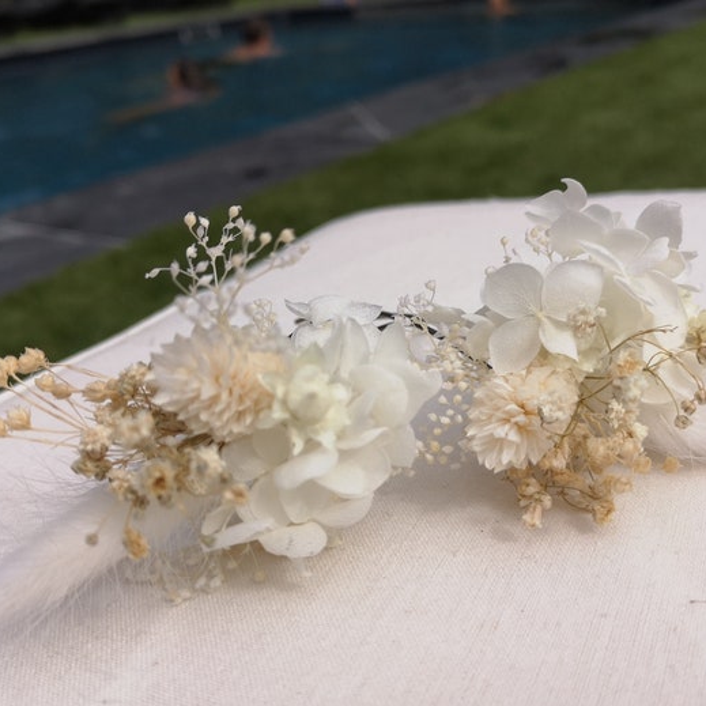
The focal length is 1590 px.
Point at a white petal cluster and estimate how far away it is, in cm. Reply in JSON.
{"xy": [324, 441], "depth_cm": 30.4}
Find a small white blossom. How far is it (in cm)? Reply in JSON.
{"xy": [538, 310], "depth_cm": 32.6}
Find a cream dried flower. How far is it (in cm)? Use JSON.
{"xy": [214, 381], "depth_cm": 29.8}
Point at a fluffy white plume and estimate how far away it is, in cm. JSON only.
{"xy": [52, 563], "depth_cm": 31.4}
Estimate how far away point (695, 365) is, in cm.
33.5
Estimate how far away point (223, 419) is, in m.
0.299
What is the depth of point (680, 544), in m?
0.322
